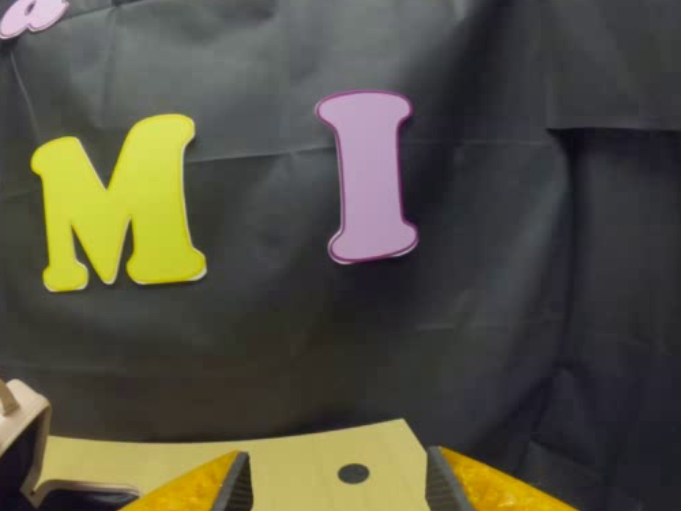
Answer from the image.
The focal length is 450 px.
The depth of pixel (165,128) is 26.1 inches.
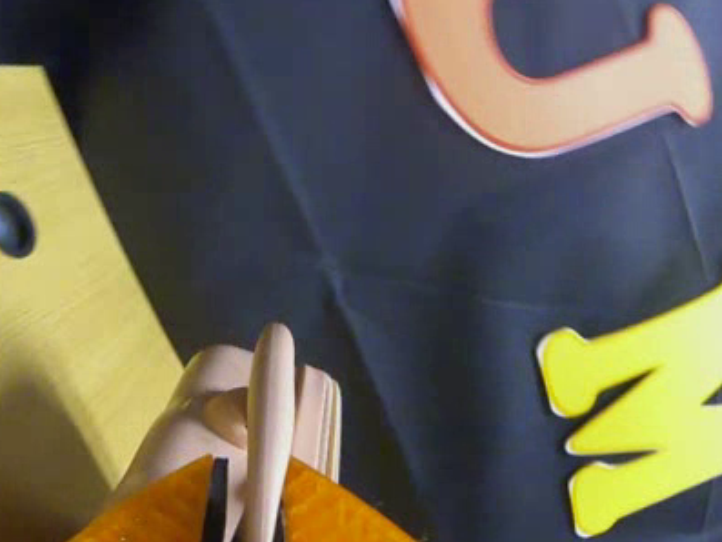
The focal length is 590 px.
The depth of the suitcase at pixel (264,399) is 4.7 inches.
